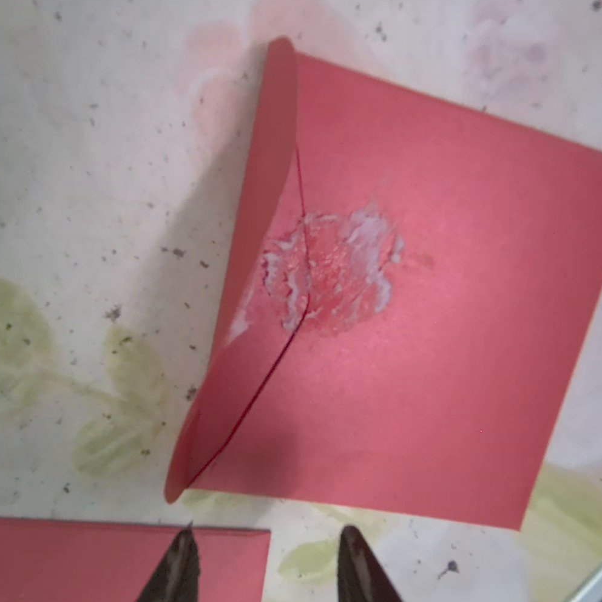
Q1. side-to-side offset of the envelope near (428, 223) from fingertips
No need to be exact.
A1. 4 cm right.

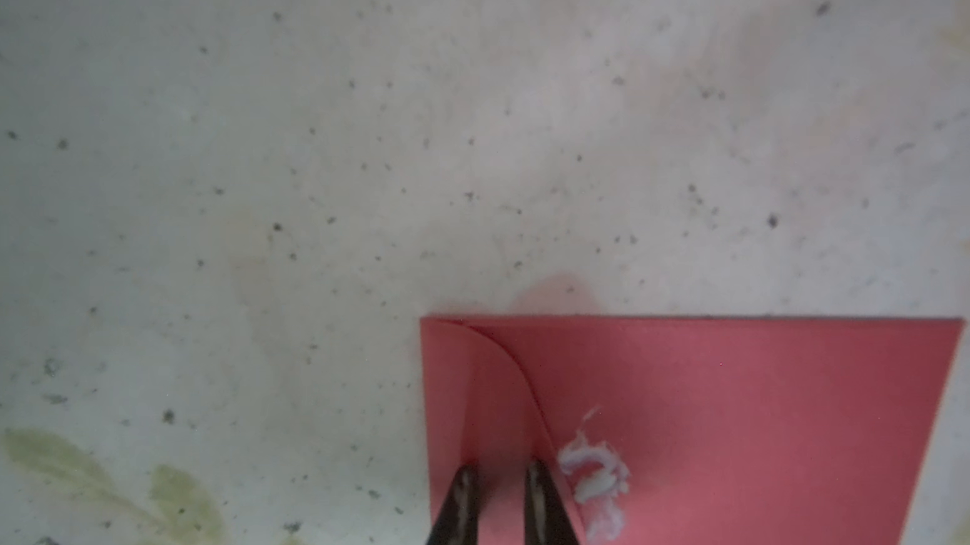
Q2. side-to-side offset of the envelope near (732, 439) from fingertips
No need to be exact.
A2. 5 cm right.

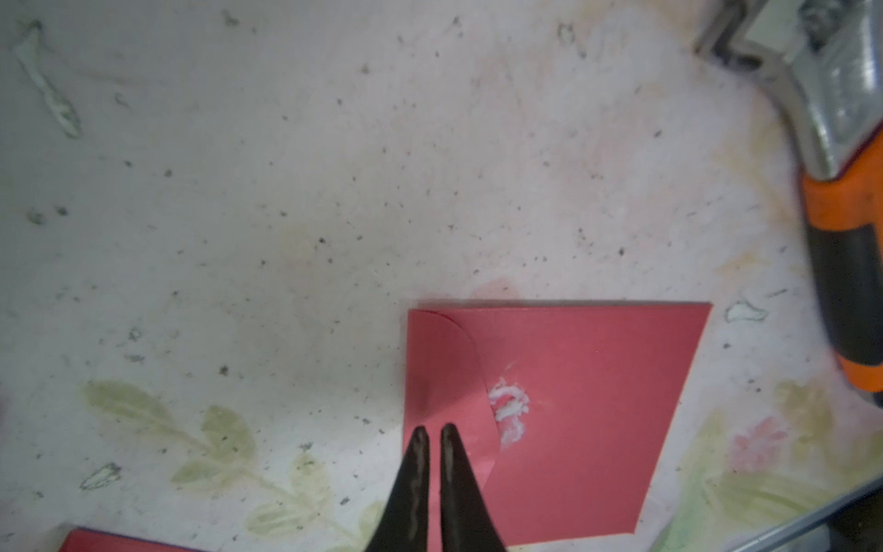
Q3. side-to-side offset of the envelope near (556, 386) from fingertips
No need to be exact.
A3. 4 cm right.

